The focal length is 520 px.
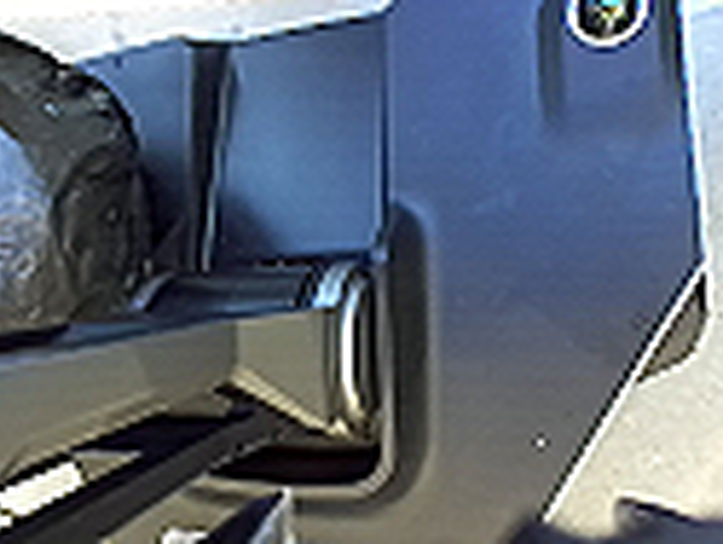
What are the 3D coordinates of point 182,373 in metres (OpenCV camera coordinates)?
(-0.077, 0.044, 0.228)

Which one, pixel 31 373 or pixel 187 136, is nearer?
pixel 31 373

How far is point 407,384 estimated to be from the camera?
1.274ft

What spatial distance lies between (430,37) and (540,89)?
100 millimetres

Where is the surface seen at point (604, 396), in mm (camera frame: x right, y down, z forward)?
(169, 87, 356)

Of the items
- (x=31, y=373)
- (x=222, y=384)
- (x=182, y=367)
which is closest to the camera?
(x=31, y=373)

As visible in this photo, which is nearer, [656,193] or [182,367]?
[182,367]

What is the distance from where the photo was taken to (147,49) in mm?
527

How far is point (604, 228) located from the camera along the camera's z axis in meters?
0.370

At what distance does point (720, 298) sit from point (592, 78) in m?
0.359

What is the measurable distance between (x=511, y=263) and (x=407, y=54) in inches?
7.56

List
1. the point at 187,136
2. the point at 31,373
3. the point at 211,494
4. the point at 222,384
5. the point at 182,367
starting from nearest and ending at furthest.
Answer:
the point at 31,373
the point at 182,367
the point at 222,384
the point at 211,494
the point at 187,136

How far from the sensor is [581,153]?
1.245 feet

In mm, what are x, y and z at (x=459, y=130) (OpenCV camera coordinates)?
(77, -112, 407)

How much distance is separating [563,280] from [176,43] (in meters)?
0.426

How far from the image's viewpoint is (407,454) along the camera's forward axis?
384mm

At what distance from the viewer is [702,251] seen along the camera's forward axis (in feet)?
1.141

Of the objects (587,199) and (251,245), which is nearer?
(587,199)

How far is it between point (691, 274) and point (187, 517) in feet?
1.407

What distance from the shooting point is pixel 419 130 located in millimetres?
417

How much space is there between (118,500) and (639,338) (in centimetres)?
32.5

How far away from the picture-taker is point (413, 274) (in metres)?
0.400

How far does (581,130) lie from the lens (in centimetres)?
38.1
